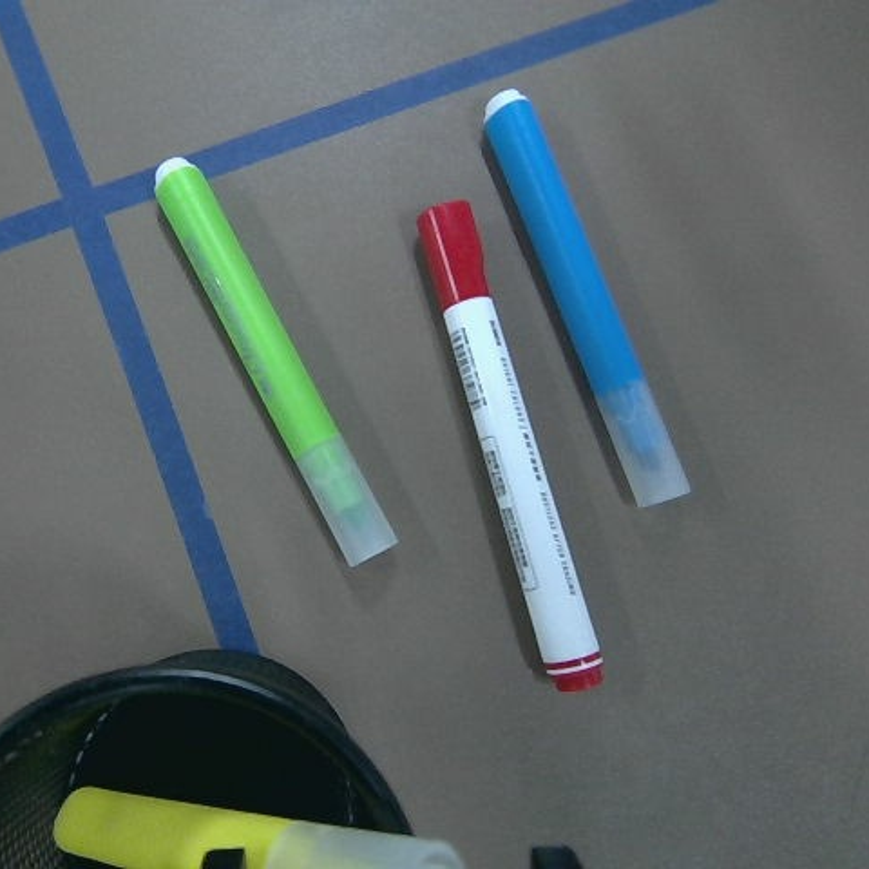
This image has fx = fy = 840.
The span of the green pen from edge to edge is 15 mm.
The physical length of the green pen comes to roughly 131 mm.
